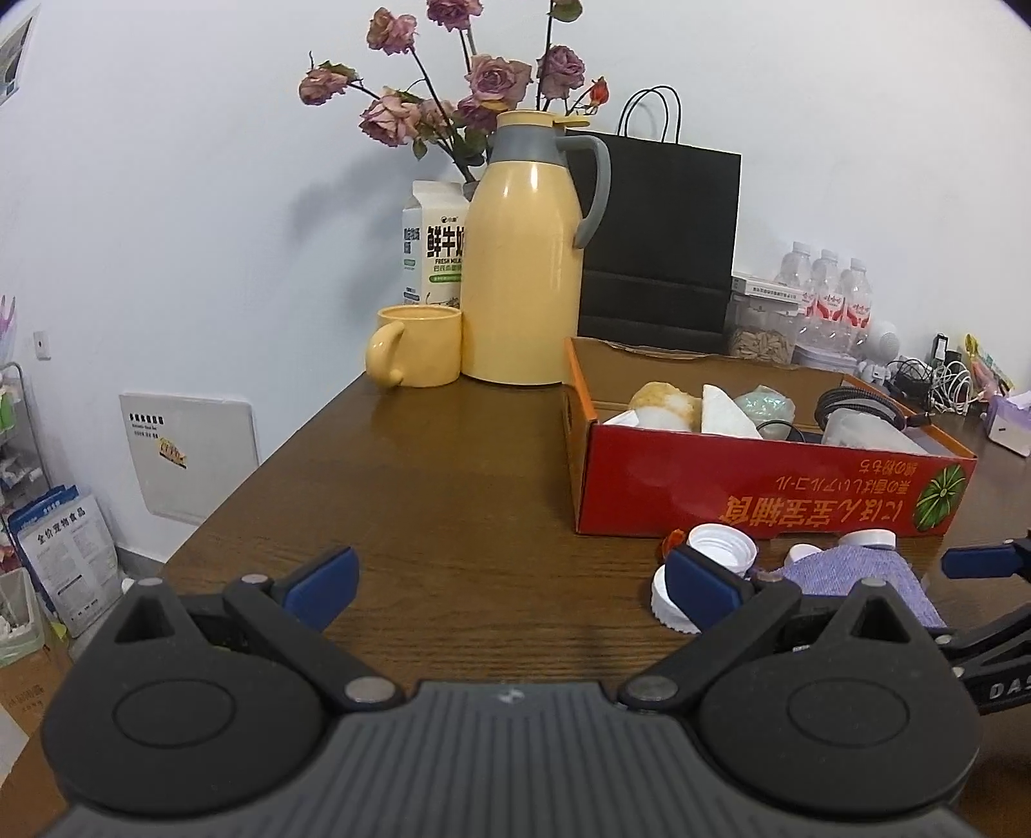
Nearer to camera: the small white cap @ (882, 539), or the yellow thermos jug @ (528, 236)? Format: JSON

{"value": "small white cap"}

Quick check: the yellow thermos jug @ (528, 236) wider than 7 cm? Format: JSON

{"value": true}

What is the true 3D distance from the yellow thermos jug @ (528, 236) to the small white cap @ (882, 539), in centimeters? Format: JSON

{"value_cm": 42.0}

